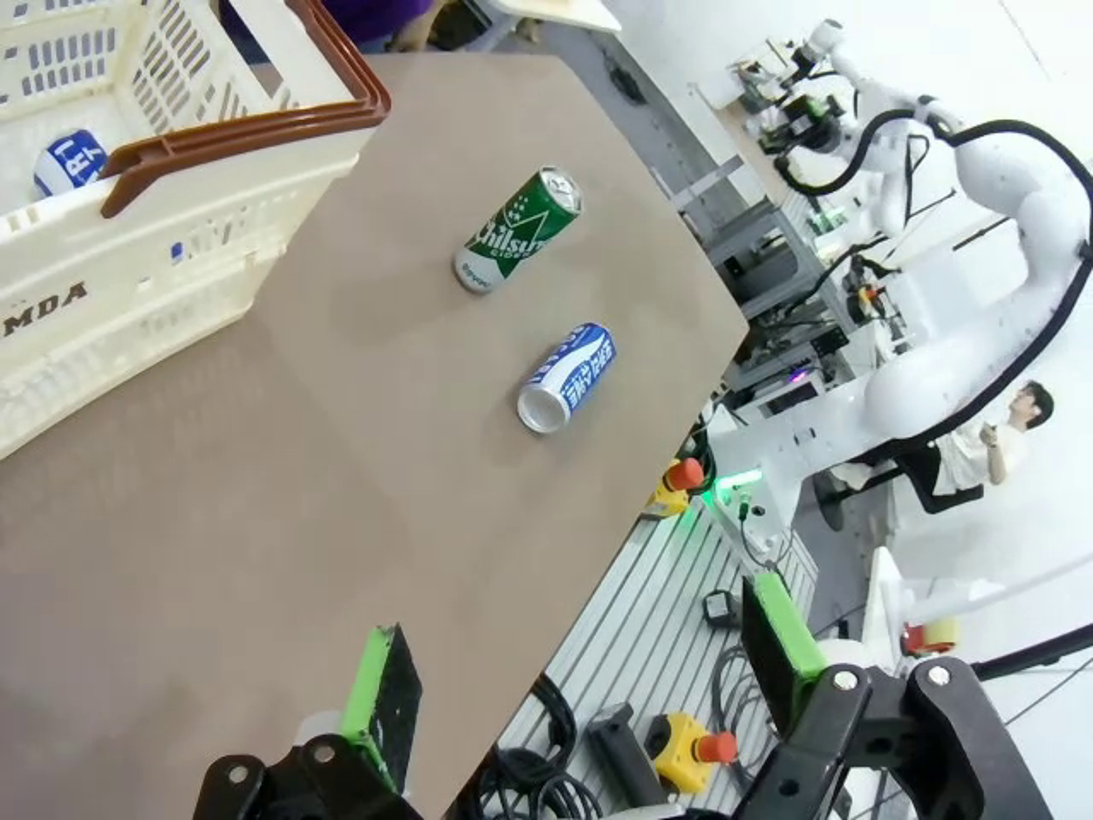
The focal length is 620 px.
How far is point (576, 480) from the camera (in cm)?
56.8
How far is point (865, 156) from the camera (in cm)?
82.3
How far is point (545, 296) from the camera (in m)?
0.63
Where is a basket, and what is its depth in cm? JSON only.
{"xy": [123, 269], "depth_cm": 21.0}
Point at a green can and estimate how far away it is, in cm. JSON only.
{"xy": [549, 200], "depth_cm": 46.7}
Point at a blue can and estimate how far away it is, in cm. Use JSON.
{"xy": [571, 371], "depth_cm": 54.7}
